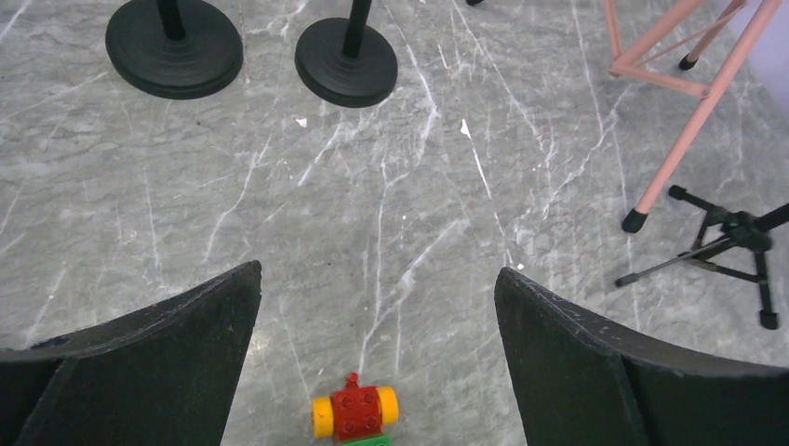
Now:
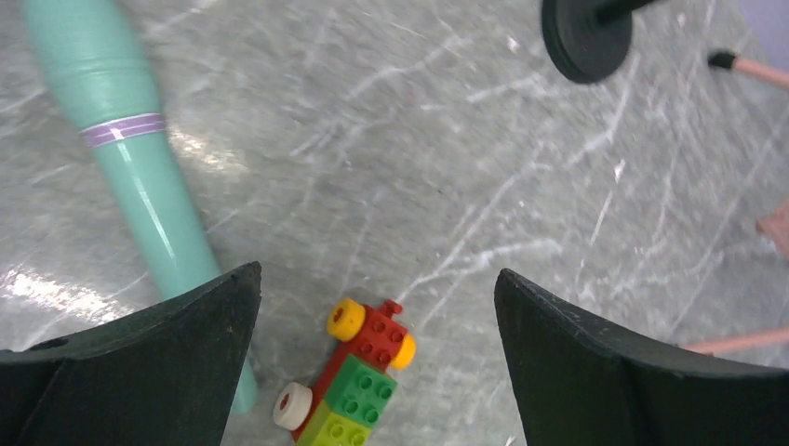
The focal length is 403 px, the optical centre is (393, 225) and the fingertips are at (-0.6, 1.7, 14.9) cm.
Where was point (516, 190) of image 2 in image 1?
[391, 212]
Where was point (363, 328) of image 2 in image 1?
[335, 413]
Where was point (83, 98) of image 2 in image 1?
out of view
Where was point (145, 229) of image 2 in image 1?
out of view
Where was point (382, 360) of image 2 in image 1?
[370, 426]
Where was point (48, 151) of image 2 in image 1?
out of view
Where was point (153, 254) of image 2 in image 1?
out of view
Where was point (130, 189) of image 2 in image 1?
out of view
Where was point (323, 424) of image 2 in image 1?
out of view
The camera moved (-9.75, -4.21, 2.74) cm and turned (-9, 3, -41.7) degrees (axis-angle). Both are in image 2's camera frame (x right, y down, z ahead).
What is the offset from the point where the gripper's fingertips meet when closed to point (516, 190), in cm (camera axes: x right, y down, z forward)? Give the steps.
Same point in image 1: (391, 212)
Lens distortion: small
Corrected for the turn = (391, 212) rotated by (9, -3, 41.7) degrees = (403, 148)
Shift in x = 403 - 516 = -113 px
Pixels from centre = 403 - 393 = 10 px
Depth = (focal length × move right - pixels from centre × move ahead) / shift = (403 × (-9.75) - 10 × 2.74) / (-113) = (-3929.25 - 27.4) / (-113) = -3956.65 / (-113) = 35.0 cm
Right of the camera = (x - centre x) × depth / focal length = (516 - 393) × 35.0 / 403 = 10.7 cm
Down from the camera = (y - centre y) × depth / focal length = (190 - 225) × 35.0 / 403 = -3.0 cm
From the fingertips = (right, down, depth) - fingertips = (10.7, -3.0, 35.0) - (-0.6, 1.7, 14.9) = (11.3, -4.7, 20.1) cm
Would the fingertips close on that exact spot? no
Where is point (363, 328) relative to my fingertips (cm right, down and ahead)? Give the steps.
Same point in image 1: (335, 413)
Lens distortion: small
Corrected for the turn = (335, 413) rotated by (9, -3, 41.7) degrees = (232, 259)
Shift in x = 232 - 363 = -131 px
Pixels from centre = 232 - 393 = -161 px
Depth = (focal length × move right - pixels from centre × move ahead) / shift = (403 × (-9.75) - (-161) × 2.74) / (-131) = (-3929.25 - (-441.14)) / (-131) = -3488.11 / (-131) = 26.6 cm
Right of the camera = (x - centre x) × depth / focal length = (363 - 393) × 26.6 / 403 = -2.0 cm
Down from the camera = (y - centre y) × depth / focal length = (328 - 225) × 26.6 / 403 = 6.8 cm
From the fingertips = (right, down, depth) - fingertips = (-2.0, 6.8, 26.6) - (-0.6, 1.7, 14.9) = (-1.4, 5.1, 11.7) cm
Would the fingertips close on that exact spot? no
